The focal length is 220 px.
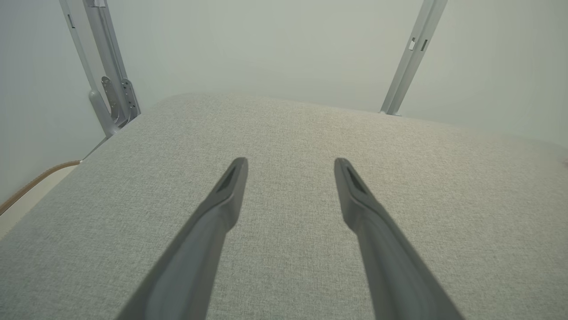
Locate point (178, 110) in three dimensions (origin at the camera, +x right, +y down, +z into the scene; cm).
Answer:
(-19.5, -7.7, 39.7)

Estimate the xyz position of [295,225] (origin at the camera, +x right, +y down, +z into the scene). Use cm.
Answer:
(1.3, 7.8, 23.0)

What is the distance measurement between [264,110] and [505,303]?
416mm

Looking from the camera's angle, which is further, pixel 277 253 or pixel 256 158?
pixel 256 158

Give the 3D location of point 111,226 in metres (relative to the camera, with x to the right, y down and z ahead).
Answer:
(-0.171, 0.074, 0.208)

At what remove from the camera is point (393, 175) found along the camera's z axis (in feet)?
1.02

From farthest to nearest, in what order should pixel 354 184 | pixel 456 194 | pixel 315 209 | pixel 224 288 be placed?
1. pixel 456 194
2. pixel 315 209
3. pixel 224 288
4. pixel 354 184

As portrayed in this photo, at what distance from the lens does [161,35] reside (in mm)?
657

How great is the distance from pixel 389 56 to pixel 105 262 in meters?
0.79

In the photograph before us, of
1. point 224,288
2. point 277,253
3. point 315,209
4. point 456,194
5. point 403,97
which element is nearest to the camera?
point 224,288

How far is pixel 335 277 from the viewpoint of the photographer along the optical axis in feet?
0.63

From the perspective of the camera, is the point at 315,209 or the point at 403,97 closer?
the point at 315,209

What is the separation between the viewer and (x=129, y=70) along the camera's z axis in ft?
2.42

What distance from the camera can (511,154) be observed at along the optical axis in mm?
408

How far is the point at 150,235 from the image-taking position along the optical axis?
0.675ft

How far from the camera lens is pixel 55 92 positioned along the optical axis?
1.817 feet

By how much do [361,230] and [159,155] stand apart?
0.29 meters

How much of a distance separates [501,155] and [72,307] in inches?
25.29

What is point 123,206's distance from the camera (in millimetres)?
228

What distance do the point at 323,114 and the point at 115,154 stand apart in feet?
1.19

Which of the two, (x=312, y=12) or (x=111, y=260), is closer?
(x=111, y=260)

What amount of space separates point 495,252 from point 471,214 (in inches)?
2.08

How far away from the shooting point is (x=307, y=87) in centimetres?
73.9
